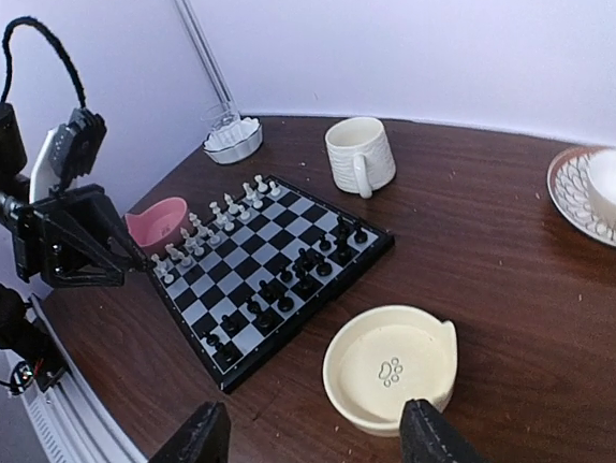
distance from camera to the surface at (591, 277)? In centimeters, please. 33.2 cm, roughly.
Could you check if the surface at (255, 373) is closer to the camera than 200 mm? No
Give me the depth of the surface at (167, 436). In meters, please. The depth is 0.354 m.
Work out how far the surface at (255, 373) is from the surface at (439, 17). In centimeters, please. ~60.7 cm
